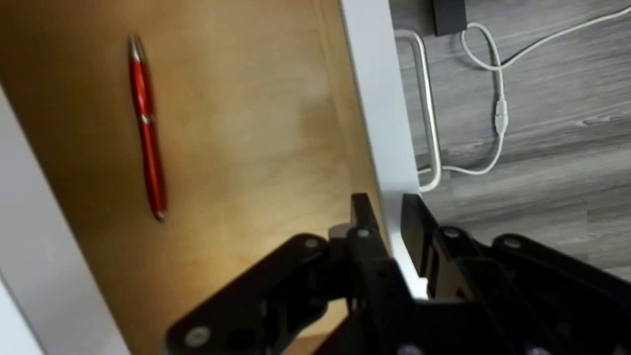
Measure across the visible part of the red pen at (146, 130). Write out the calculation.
Real span ~ 13.6 cm
Edges: (133, 36), (159, 220)
Apparent span = sqrt((159 - 133)**2 + (220 - 36)**2) = 186 px
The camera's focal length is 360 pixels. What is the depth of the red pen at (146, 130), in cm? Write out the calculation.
Distance from the camera = focal length * real span / apparent span = 360 * 13.6 / 186 = 26.3 cm
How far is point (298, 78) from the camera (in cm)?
25.2
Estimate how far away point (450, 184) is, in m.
0.981
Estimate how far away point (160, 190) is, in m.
0.277
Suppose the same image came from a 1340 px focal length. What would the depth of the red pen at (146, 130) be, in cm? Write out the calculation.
Distance from the camera = focal length * real span / apparent span = 1340 * 13.6 / 186 = 98.0 cm
